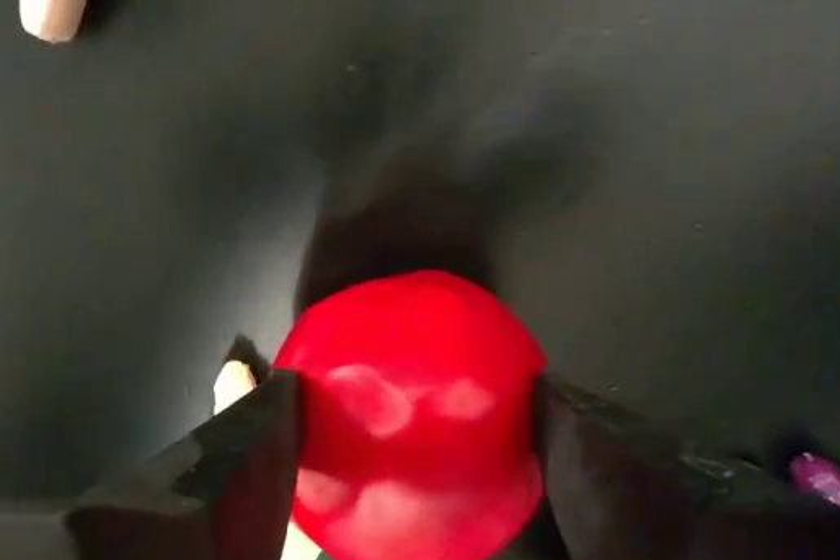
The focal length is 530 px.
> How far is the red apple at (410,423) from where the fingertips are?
0.5 in
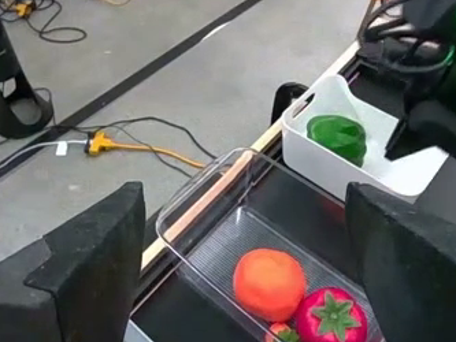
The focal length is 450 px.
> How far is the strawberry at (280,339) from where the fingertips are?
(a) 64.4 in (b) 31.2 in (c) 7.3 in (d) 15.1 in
(d) 15.1 in
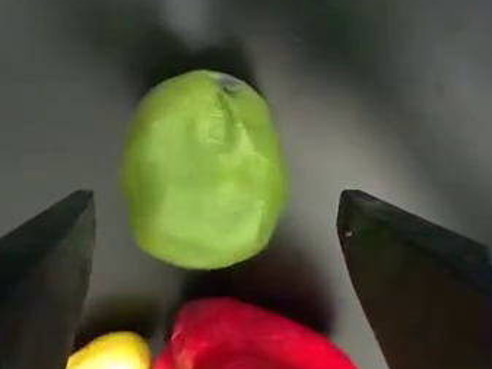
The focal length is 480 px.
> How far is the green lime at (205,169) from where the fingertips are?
0.5 in
